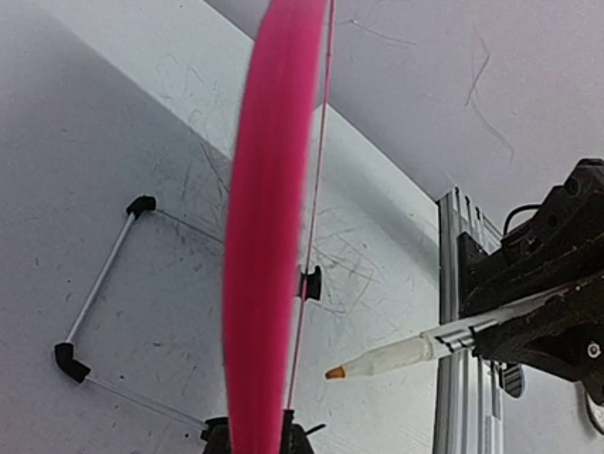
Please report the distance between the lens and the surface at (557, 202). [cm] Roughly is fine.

20 cm.

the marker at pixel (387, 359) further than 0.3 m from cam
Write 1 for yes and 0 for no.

0

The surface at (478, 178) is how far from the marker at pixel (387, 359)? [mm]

660 mm.

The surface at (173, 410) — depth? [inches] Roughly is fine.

11 in.

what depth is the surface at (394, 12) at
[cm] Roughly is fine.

62 cm.

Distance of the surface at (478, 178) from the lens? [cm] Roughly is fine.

74 cm.

